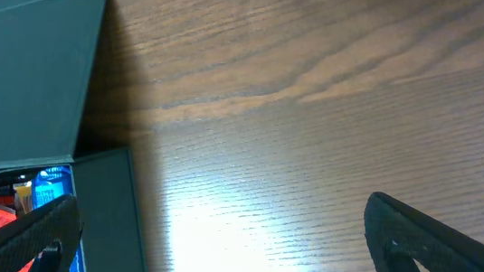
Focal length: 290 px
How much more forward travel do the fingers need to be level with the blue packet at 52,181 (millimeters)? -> 107 millimetres
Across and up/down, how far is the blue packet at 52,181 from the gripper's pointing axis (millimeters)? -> Left 126 millimetres and down 71 millimetres
